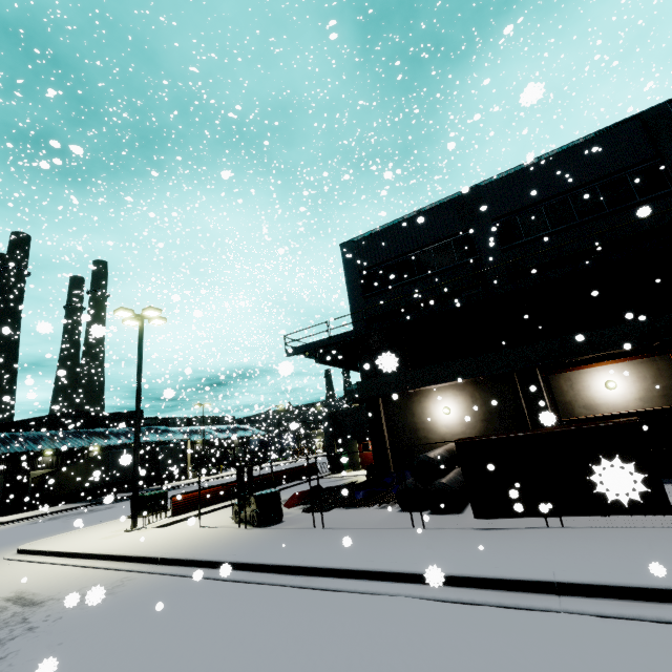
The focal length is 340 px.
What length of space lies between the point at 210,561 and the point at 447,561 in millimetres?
6057

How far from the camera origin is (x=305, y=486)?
22.2 metres

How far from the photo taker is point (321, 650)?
15.7 feet

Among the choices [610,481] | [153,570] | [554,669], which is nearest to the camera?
[610,481]

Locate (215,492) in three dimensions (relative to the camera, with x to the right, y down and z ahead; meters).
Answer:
(-6.68, 8.72, 18.66)

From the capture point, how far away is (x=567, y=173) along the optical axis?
54.6ft

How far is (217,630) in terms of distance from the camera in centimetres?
573

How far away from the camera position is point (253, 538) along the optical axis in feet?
34.1

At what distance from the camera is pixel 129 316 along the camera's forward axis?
1742cm

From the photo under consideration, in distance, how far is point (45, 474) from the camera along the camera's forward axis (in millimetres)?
35969

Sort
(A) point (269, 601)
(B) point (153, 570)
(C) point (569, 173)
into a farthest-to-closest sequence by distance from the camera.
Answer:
1. (C) point (569, 173)
2. (B) point (153, 570)
3. (A) point (269, 601)

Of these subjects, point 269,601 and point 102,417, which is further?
point 102,417

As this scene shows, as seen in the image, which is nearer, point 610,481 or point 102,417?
point 610,481

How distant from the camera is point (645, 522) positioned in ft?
25.0

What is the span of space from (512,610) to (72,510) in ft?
118

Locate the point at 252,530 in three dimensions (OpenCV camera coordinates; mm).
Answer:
(-2824, 6589, 11367)

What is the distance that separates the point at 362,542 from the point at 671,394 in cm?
1381

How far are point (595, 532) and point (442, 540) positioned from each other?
123 inches

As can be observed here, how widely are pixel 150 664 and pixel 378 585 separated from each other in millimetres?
3839

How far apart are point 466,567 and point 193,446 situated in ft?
215

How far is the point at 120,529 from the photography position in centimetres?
1507

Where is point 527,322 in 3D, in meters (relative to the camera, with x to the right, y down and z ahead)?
(9.30, -0.64, 16.31)

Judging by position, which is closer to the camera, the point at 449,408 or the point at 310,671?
the point at 310,671
